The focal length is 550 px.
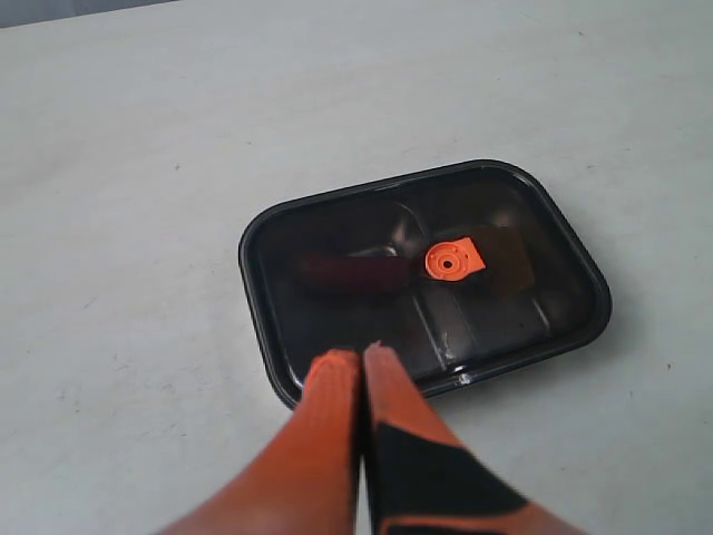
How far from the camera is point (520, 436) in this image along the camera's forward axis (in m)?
0.36

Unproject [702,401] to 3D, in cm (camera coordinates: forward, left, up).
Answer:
(38.5, -24.2, -11.1)

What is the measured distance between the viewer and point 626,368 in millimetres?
395

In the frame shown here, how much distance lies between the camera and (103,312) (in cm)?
39.0

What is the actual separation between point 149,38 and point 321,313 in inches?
13.97

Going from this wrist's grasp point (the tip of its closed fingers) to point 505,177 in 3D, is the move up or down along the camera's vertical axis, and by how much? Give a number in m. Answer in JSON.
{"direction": "up", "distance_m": 0.080}

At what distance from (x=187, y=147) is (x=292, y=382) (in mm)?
259

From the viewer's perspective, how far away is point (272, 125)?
0.50m

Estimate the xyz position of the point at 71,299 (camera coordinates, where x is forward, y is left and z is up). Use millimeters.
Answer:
(394, 201, -40)

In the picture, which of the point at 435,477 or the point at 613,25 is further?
the point at 613,25

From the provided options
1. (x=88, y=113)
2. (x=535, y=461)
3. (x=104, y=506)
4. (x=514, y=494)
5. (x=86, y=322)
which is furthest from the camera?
(x=88, y=113)

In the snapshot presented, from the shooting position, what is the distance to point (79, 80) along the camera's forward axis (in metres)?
0.51

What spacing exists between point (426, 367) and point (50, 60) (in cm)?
44.7

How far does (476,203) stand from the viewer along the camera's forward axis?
1.347 ft

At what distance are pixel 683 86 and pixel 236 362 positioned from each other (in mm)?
525

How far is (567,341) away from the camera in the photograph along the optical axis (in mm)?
331

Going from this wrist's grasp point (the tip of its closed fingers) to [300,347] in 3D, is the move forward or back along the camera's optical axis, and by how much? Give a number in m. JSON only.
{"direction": "forward", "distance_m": 0.203}

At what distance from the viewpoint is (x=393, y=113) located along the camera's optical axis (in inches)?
20.53

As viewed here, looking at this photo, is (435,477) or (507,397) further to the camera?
(507,397)

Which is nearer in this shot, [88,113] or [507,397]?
[507,397]

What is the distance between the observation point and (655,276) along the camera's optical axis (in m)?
0.44

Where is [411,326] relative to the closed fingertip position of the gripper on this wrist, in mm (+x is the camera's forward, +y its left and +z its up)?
(272, -39, -28)

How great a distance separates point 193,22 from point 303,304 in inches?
14.32

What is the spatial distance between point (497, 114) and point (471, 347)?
0.892 feet

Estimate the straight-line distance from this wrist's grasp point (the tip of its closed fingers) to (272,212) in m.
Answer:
0.26

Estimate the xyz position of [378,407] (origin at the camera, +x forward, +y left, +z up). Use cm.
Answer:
(9.0, -0.4, -2.7)

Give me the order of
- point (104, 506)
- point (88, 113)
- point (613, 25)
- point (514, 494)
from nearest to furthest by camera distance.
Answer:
point (514, 494)
point (104, 506)
point (88, 113)
point (613, 25)
